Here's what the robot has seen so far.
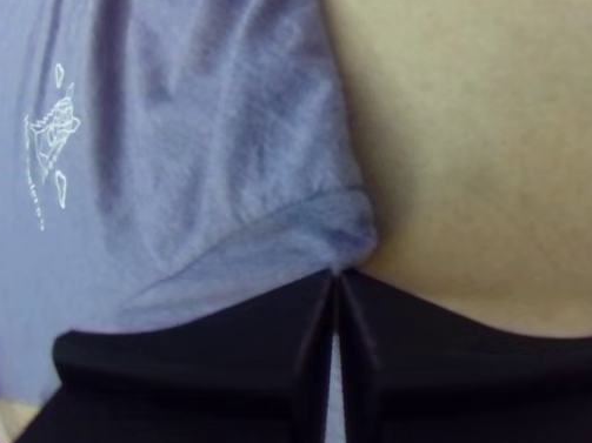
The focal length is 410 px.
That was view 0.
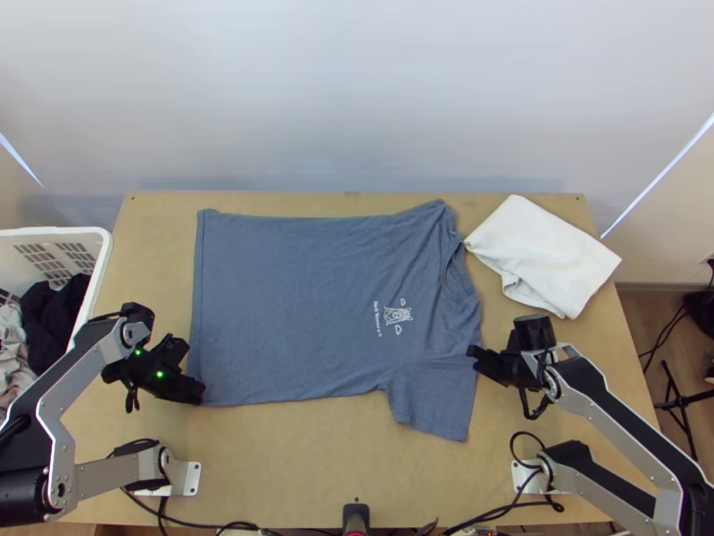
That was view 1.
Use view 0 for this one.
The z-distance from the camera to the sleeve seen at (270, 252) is 0.124 m.
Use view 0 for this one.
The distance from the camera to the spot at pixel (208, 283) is 0.141 m.
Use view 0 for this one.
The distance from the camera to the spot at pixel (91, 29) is 0.164 m.
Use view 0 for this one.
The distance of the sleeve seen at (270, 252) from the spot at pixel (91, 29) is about 0.143 m.
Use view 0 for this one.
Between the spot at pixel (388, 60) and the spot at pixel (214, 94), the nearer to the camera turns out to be the spot at pixel (388, 60).
